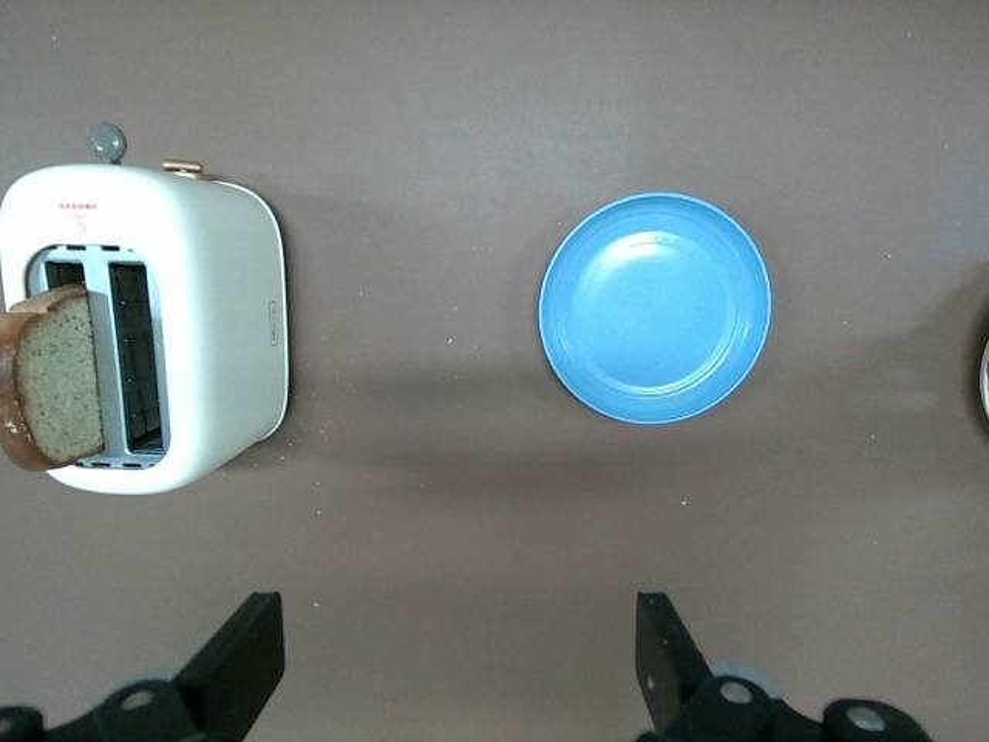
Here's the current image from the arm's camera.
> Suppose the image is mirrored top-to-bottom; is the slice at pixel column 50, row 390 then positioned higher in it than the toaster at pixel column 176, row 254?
yes
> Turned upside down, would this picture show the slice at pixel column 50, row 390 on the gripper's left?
no
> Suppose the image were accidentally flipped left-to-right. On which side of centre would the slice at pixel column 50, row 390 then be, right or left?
right
